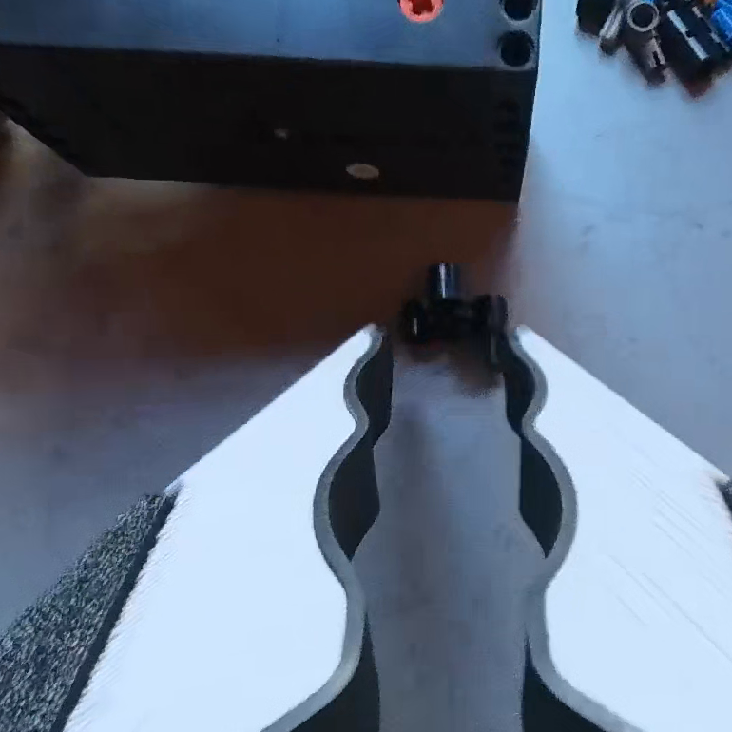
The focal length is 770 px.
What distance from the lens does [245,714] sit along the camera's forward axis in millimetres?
68

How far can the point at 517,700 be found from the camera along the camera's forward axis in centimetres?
14.2

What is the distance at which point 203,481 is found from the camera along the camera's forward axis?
9.9cm

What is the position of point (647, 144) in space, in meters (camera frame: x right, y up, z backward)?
(0.068, 0.052, -0.178)

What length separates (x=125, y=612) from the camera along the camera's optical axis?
80 mm

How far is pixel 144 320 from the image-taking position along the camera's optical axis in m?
0.19

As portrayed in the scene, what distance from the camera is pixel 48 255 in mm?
202

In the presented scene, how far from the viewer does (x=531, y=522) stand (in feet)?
0.37

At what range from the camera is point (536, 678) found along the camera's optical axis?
0.07 m

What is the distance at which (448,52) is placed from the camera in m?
0.13
